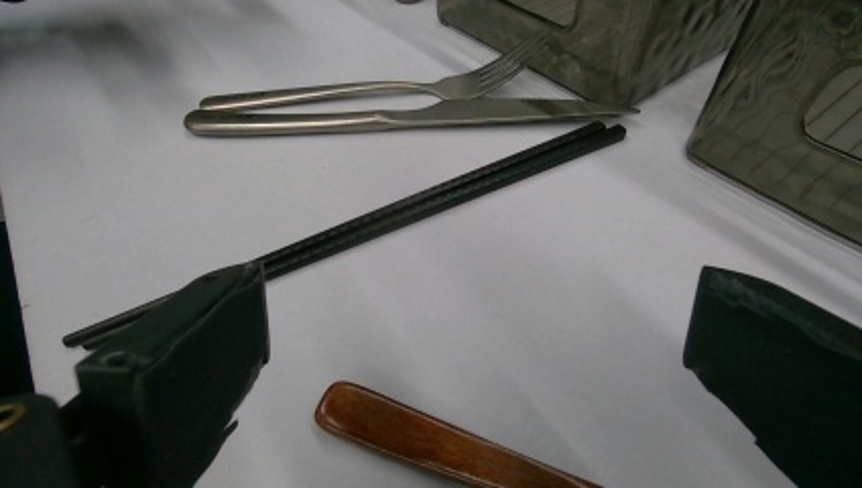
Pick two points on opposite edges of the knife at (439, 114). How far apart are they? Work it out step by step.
Physical size ≈ 22.5 cm
Edge pixels: (185, 125), (626, 107)
Apparent size = √((626 − 185)² + (125 − 107)²) = 441 px
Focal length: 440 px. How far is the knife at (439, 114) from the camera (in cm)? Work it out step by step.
Distance = focal length × physical size / apparent size = 440 × 22.5 / 441 = 22.4 cm
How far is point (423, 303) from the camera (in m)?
0.160
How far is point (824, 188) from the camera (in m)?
0.160
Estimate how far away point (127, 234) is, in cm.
19.3
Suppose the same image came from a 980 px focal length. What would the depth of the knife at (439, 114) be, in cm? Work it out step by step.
Distance = focal length × physical size / apparent size = 980 × 22.5 / 441 = 50.0 cm
